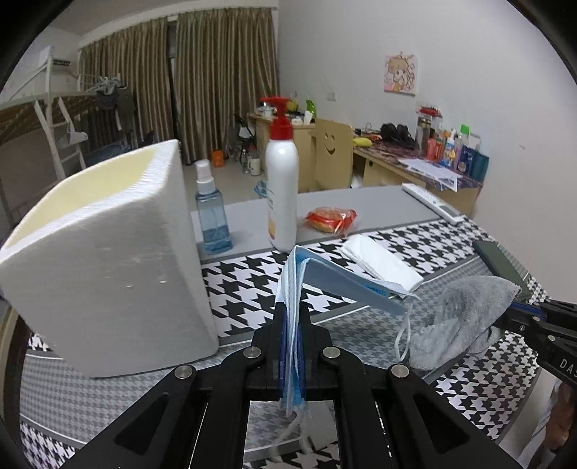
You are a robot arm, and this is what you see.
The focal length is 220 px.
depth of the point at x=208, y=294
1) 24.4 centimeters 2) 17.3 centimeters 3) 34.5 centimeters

1

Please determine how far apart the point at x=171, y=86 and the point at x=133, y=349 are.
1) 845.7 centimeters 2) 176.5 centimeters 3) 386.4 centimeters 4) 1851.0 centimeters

3

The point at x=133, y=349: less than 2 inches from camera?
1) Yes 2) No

2

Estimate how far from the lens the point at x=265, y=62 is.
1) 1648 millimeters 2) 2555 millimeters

2

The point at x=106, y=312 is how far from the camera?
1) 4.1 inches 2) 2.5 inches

1

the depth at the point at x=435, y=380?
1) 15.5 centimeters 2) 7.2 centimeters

1

